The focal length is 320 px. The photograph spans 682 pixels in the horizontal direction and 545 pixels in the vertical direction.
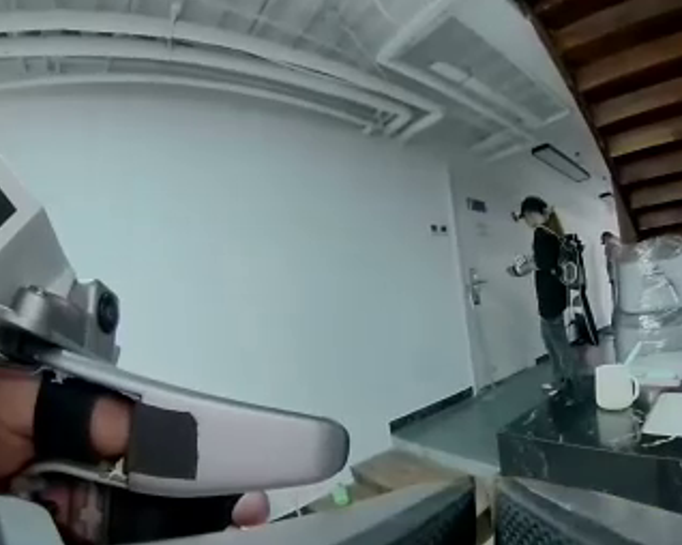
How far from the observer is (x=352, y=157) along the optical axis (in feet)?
7.928

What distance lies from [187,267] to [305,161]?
3.215ft

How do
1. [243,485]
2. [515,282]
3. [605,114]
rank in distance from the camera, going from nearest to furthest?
[243,485], [605,114], [515,282]

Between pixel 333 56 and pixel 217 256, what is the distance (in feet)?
4.840

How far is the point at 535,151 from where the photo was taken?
271.3 cm

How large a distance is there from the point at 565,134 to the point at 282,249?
317.8 centimetres

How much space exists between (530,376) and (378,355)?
1702 mm

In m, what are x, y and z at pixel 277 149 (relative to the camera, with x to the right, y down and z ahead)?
(-0.434, -0.785, 2.194)

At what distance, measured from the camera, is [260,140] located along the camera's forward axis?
215.3 centimetres

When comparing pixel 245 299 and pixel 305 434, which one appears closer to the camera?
pixel 305 434

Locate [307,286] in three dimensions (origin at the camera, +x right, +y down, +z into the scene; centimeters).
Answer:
(-20.8, 8.5, 213.9)

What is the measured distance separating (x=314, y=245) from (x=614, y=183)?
7.564 feet

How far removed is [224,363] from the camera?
1.872 meters

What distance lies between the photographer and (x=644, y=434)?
355 millimetres

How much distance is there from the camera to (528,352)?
2.975 meters

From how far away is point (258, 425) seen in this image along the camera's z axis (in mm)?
106

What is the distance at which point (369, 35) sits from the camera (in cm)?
193.4

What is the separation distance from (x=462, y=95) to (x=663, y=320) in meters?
2.048

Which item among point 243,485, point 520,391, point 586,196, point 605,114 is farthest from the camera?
point 586,196

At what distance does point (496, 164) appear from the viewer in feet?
10.244

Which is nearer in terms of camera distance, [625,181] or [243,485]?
[243,485]

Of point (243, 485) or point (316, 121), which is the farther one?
point (316, 121)

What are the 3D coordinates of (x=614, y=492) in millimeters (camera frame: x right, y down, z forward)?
(430, 383, 335)
